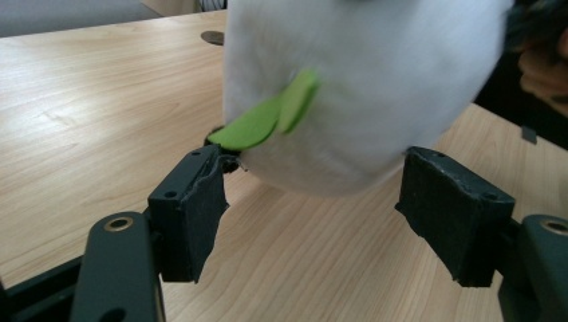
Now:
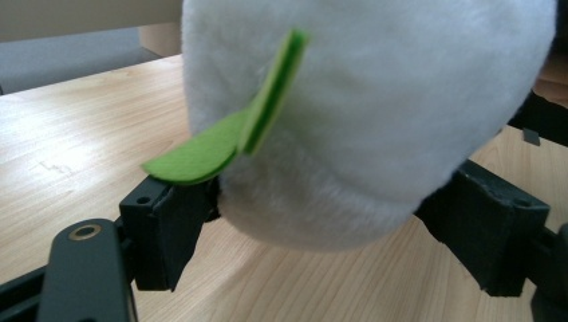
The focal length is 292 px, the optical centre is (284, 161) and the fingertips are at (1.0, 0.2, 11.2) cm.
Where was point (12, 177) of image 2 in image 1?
[15, 124]
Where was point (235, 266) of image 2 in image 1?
[237, 232]
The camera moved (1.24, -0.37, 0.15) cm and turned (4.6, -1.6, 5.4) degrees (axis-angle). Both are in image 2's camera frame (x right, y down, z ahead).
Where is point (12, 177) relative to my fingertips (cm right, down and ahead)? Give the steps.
Match in image 1: (15, 124)
Lens distortion: small
Corrected for the turn = (15, 124) rotated by (-4.6, 1.6, -5.4) degrees = (29, 173)
Disparity in x = 29 - 12 = 17 px
Pixels from centre = 29 - 284 = -255 px
Depth = (focal length × move right - pixels from centre × move ahead) / disparity = (292 × 1.24 - (-255) × 0.15) / 17 = (362.08 - (-38.25)) / 17 = 400.33 / 17 = 23.5 cm
Right of the camera ≈ -22.1 cm
Down from the camera ≈ 1.3 cm
From the fingertips = (right, down, depth) - fingertips = (-22.1, 1.3, 23.5) - (1.0, 0.2, 11.2) = (-23.1, 1.1, 12.3) cm
Would closing now pinch that exact spot? no
